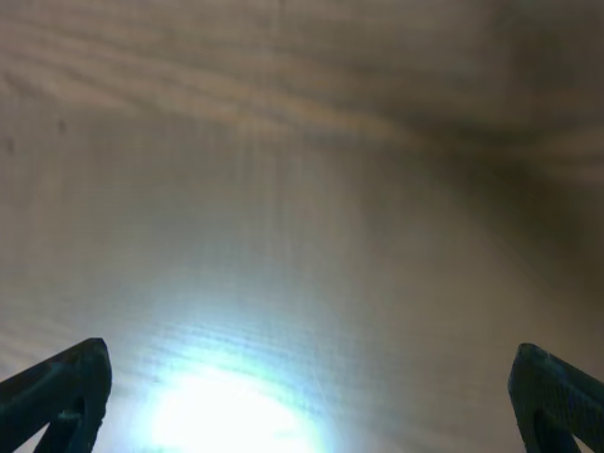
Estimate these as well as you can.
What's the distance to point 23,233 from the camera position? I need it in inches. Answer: 10.7 inches.
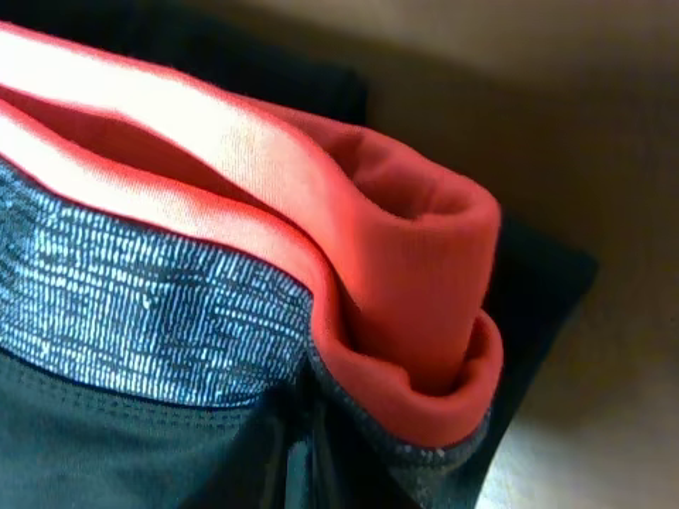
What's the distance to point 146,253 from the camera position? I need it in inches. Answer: 3.9 inches.
